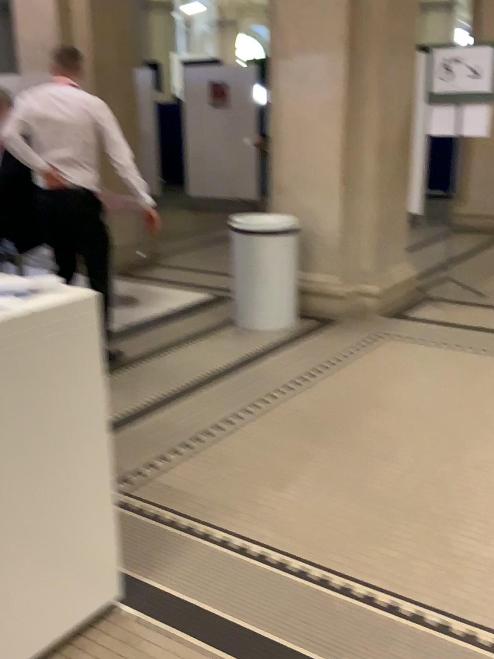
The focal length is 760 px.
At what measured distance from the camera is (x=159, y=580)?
8.01 feet

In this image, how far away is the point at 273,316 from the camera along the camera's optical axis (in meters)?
4.90

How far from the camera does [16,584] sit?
6.50ft

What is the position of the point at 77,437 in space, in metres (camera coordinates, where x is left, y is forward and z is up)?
(0.47, 2.09, -0.30)

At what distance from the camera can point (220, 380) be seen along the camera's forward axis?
4208 millimetres

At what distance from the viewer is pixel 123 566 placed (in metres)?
2.53

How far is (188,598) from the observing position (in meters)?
2.34

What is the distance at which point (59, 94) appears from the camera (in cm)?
416

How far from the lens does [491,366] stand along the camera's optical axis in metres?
4.42

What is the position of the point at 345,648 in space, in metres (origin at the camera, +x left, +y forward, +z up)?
(-0.28, 2.12, -0.90)

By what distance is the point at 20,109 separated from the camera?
413cm

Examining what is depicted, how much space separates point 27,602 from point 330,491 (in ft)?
4.41

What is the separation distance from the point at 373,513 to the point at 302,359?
179 centimetres

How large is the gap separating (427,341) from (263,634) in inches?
120

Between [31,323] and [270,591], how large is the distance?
1151 millimetres

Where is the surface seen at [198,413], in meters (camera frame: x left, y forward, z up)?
(0.24, 3.78, -0.42)
